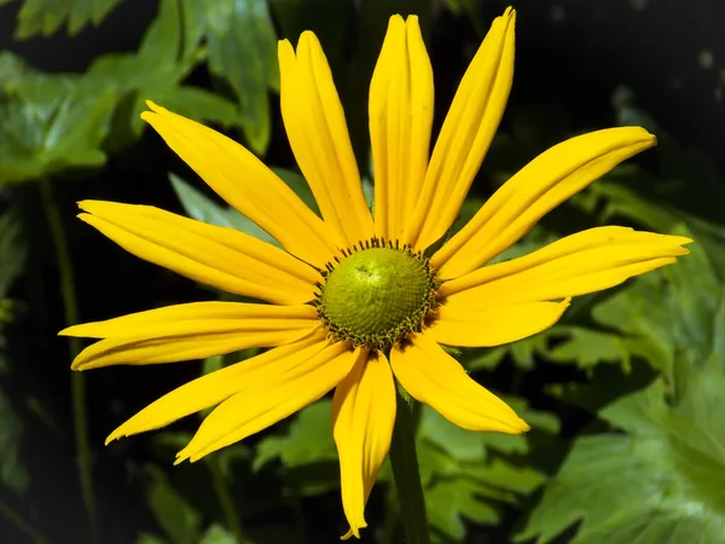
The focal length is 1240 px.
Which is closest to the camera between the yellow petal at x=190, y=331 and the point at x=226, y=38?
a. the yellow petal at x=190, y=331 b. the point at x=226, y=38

a

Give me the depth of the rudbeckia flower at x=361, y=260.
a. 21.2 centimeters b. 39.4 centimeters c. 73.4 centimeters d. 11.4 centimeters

a

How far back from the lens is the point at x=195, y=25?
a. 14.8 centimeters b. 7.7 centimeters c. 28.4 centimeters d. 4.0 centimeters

c

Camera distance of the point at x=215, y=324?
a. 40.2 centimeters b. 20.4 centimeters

b

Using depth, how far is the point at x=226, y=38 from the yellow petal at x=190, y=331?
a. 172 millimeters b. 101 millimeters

b

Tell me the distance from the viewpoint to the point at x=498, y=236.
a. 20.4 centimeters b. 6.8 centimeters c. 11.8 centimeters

a

